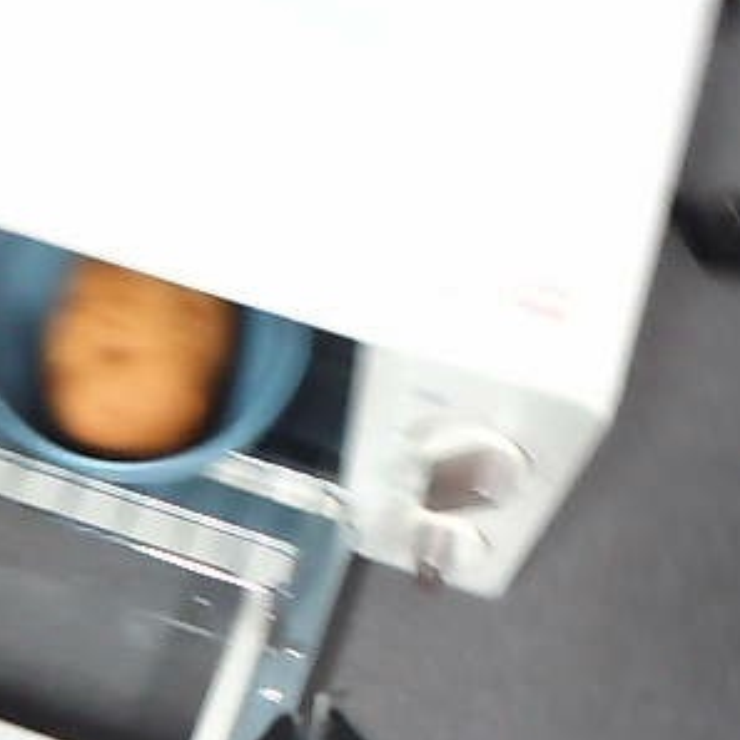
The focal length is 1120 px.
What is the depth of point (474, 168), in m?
0.331
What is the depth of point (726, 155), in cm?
59.6
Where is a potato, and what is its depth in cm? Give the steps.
Pixel: (130, 357)
Edges: (42, 339), (215, 394)
Size in the image = √((215 − 42)² + (394 − 339)²) = 182 px
True size ≈ 6.6 cm
Depth = focal length × true size / size in the image = 1120 × 6.6 / 182 = 40.6 cm
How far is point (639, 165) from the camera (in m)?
0.336
